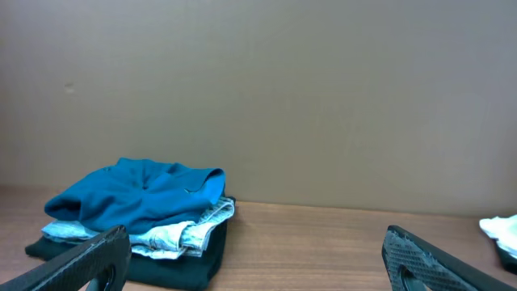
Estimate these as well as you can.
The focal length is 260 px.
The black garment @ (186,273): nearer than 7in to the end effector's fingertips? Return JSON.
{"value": false}
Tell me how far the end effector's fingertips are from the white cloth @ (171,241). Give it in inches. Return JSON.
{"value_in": 13.2}
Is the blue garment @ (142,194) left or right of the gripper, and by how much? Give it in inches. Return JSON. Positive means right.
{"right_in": -8.0}
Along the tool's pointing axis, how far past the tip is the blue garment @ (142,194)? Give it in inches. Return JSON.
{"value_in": 11.8}
